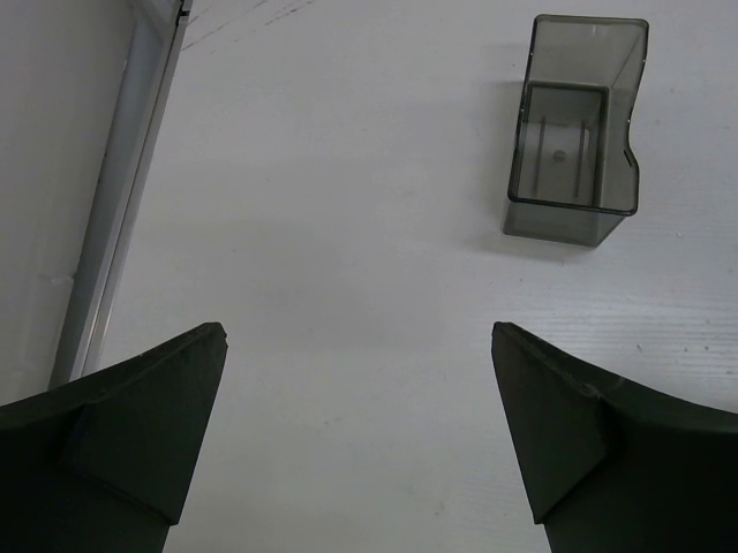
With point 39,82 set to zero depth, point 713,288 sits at -0.097 meters.
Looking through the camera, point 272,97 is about 0.431 meters away.
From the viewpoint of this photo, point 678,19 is 0.393 meters away.
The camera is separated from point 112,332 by 0.377 meters.
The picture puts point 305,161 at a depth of 0.402 meters.
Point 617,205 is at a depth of 0.308 meters.
